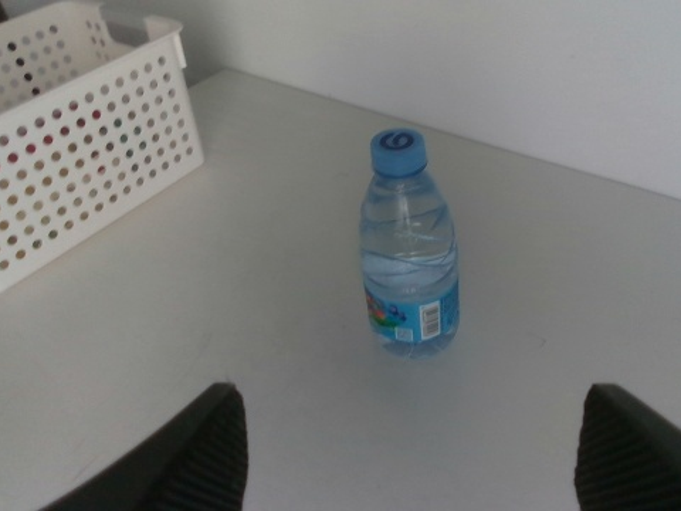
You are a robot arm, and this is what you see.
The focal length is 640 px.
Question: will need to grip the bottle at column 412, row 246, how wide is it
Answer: Roughly 6.0 centimetres

